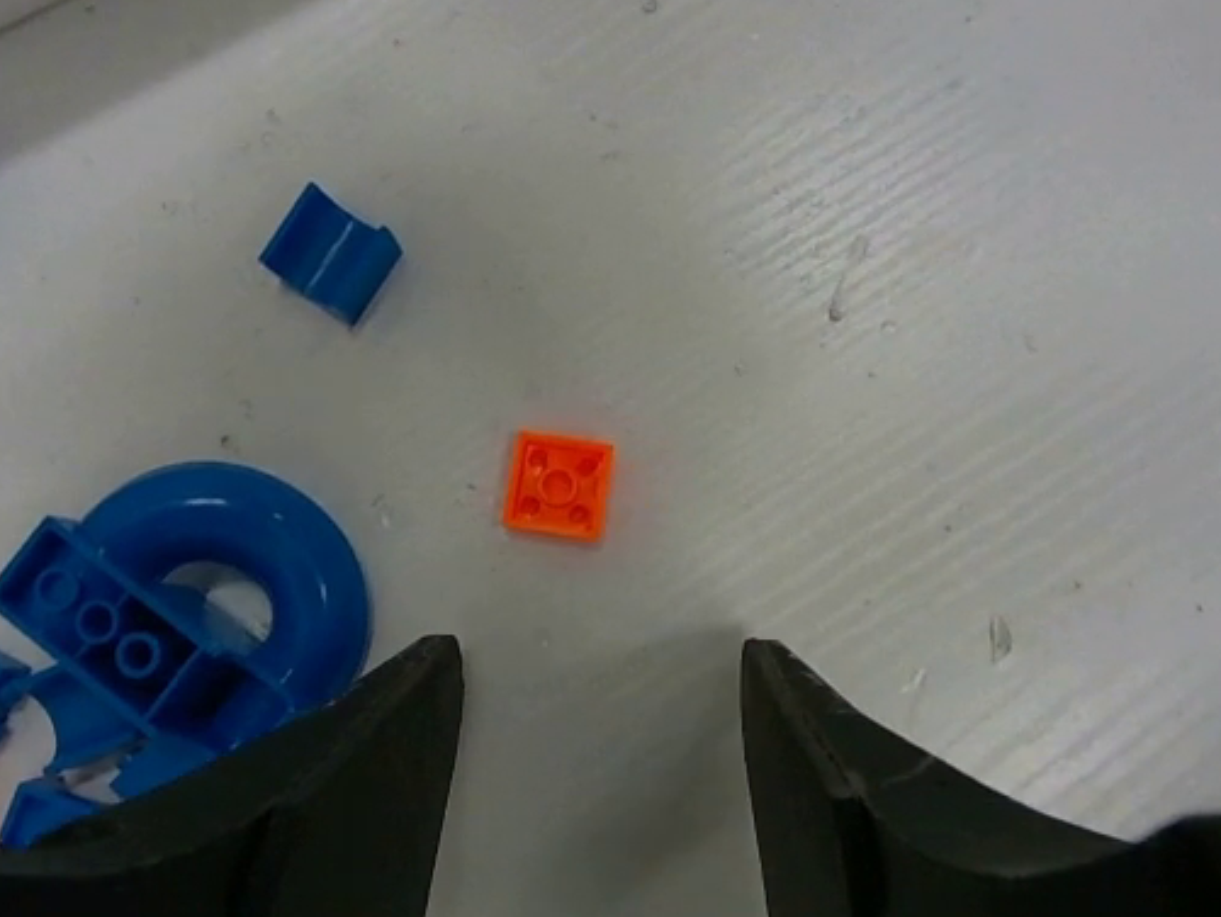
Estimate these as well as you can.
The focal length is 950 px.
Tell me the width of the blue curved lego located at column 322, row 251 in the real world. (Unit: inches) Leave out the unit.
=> 0.7
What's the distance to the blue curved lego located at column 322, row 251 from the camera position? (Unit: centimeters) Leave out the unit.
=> 15.7
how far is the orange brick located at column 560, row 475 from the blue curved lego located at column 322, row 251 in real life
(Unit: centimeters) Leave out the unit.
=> 5.4
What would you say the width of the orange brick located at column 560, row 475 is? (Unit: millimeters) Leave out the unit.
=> 16
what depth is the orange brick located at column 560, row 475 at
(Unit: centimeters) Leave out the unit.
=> 15.6
